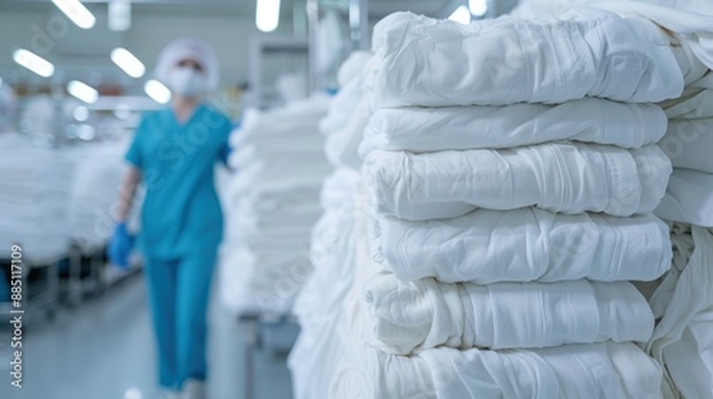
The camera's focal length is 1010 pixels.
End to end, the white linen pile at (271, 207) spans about 0.92m.
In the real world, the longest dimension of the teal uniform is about 1.22m.
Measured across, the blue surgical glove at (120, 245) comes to 0.10m.
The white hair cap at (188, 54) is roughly 0.28m across.
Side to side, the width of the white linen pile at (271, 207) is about 0.41m.
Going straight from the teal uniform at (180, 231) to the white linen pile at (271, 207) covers 0.43m.
